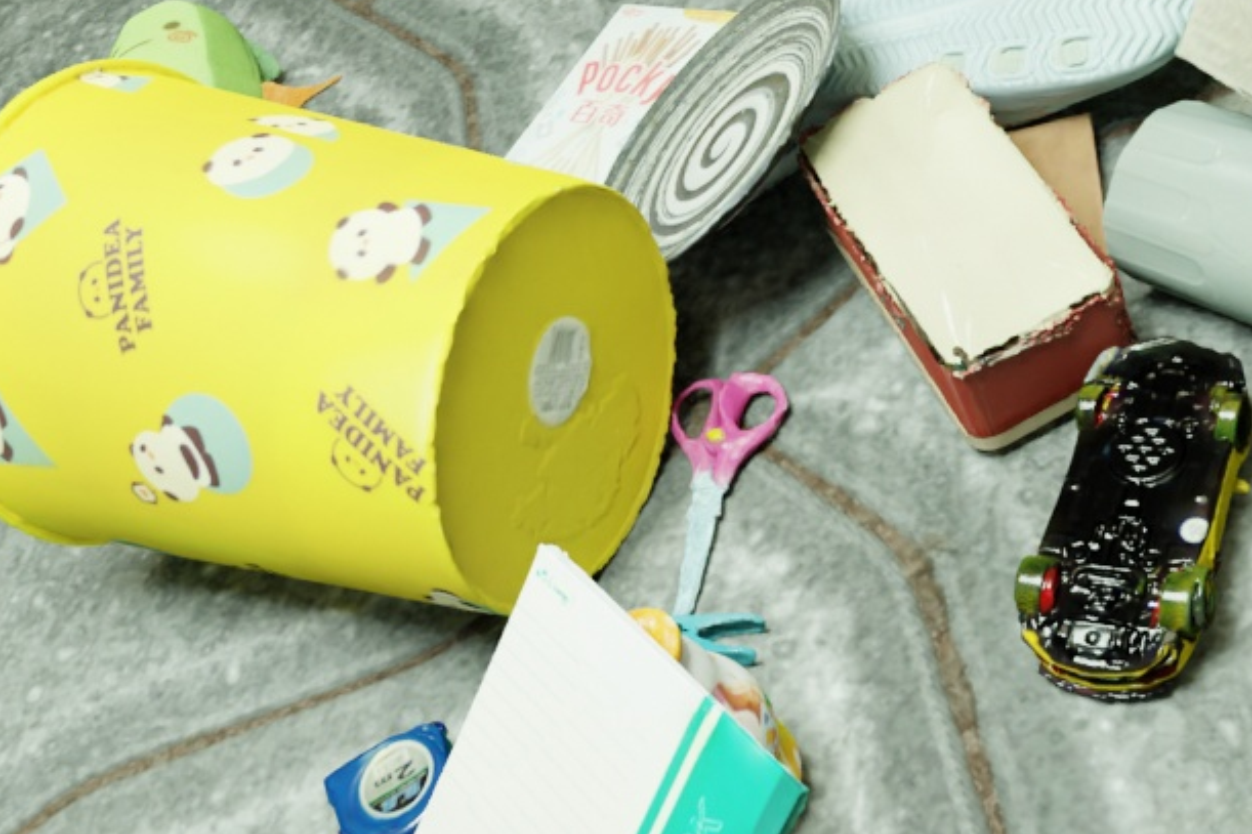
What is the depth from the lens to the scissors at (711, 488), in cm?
83.0
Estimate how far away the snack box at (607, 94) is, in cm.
101.8
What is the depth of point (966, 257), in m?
0.772
